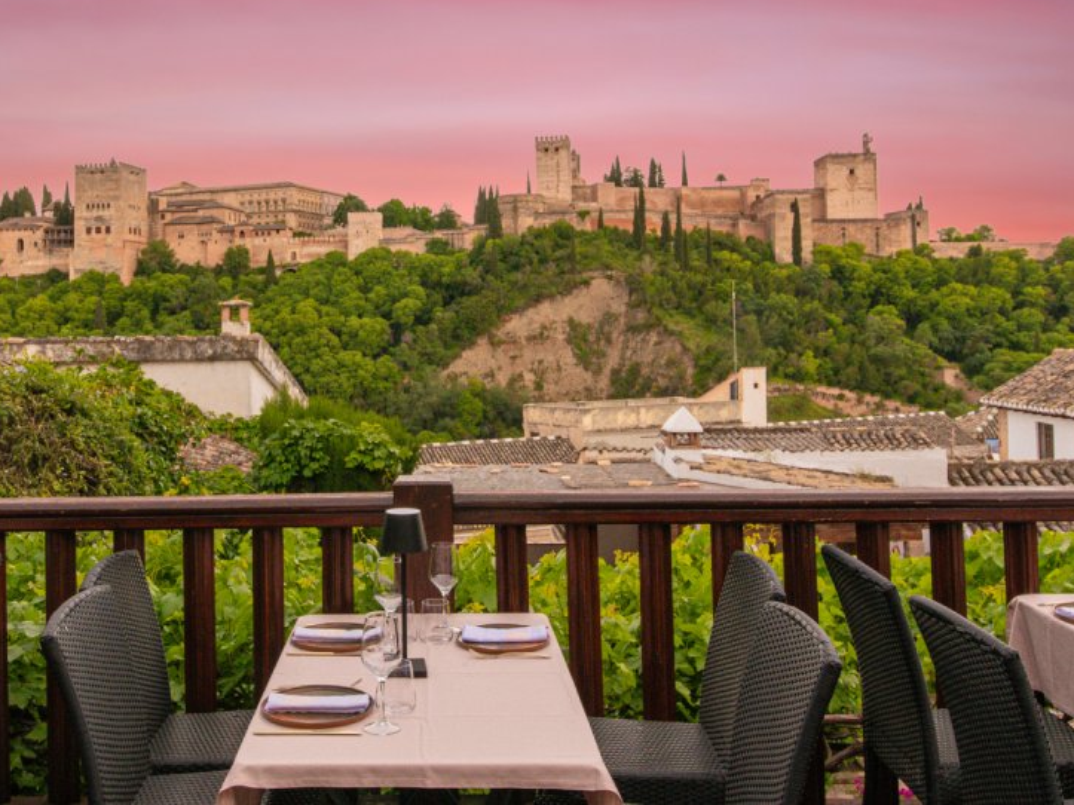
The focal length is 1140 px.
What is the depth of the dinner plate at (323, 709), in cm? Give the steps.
Endpoints: (259, 706), (374, 706)
Physical size: about 19.3 cm
Size in pixels = 374 - 259 = 115 px
Depth = focal length * physical size / size in pixels = 1140 * 19.3 / 115 = 191.3 cm
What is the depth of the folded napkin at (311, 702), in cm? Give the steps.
Endpoints: (263, 704), (371, 703)
Physical size: about 18.6 cm
Size in pixels = sqrt((371 - 263)^2 + (704 - 703)^2) = 108 px
Depth = focal length * physical size / size in pixels = 1140 * 18.6 / 108 = 196.3 cm
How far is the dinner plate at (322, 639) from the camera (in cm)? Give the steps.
Endpoints: (290, 636), (364, 638)
Physical size: about 15.5 cm
Size in pixels = sqrt((364 - 290)^2 + (638 - 636)^2) = 74 px
Depth = focal length * physical size / size in pixels = 1140 * 15.5 / 74 = 238.8 cm
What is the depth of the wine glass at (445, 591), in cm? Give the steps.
Endpoints: (446, 541), (446, 637)
Physical size: about 20.2 cm
Size in pixels = 637 - 541 = 96 px
Depth = focal length * physical size / size in pixels = 1140 * 20.2 / 96 = 239.9 cm
